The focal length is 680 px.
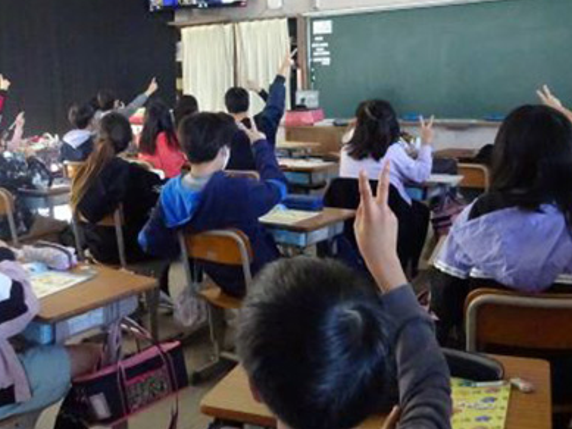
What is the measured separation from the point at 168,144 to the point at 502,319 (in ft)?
10.3

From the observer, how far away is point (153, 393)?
218 centimetres

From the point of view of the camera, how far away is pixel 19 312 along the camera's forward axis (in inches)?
74.9

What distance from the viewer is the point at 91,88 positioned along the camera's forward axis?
769cm

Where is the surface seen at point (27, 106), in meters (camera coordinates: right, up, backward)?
(-2.75, 1.15, -7.09)

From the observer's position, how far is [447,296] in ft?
6.97

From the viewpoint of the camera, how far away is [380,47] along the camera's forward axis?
280 inches

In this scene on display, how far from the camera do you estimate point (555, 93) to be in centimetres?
627

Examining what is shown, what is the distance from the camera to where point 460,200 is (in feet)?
16.2

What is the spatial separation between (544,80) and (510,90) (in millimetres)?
311

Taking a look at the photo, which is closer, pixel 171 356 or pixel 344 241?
pixel 171 356

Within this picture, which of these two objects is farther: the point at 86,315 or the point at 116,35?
the point at 116,35

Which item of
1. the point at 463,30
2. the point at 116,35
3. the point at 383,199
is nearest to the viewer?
the point at 383,199

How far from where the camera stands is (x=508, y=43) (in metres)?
6.37

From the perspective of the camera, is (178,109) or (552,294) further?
(178,109)

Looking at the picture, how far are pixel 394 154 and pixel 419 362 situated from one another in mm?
2942

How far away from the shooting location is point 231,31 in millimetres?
8054

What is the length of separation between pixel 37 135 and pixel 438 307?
6007 mm

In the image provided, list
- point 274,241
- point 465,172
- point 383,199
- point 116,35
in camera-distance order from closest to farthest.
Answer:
point 383,199
point 274,241
point 465,172
point 116,35

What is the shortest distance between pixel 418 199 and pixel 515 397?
292 centimetres

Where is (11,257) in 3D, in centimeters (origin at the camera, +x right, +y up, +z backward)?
(-86, -14, -212)

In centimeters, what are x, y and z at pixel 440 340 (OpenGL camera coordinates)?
(48, -39, -219)

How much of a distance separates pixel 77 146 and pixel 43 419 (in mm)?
2635
